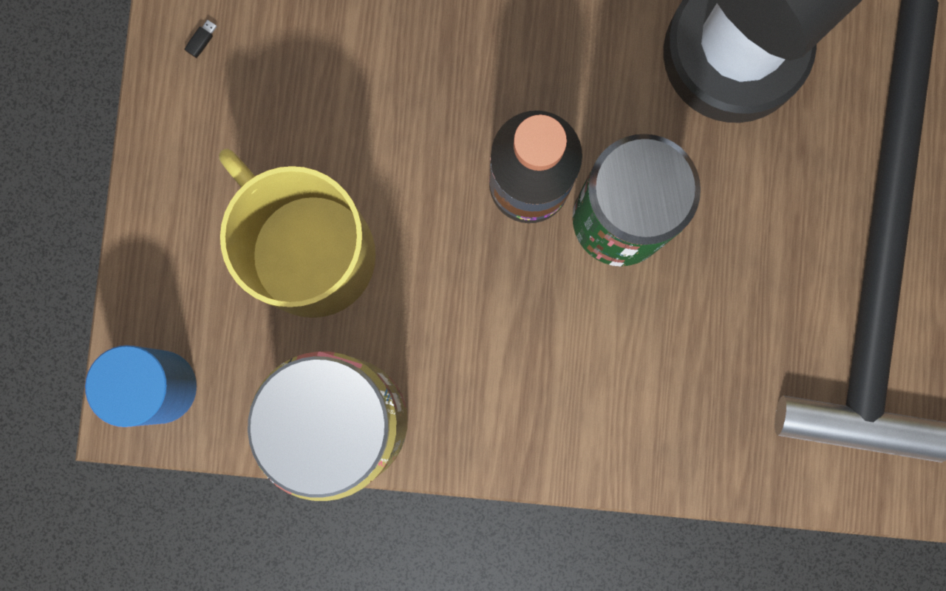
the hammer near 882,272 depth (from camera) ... 77.2 cm
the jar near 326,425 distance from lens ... 65.2 cm
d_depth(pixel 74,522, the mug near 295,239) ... 88.4 cm
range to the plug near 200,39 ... 80.5 cm
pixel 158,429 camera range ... 78.9 cm
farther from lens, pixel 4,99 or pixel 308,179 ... pixel 4,99
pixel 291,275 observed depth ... 79.4 cm
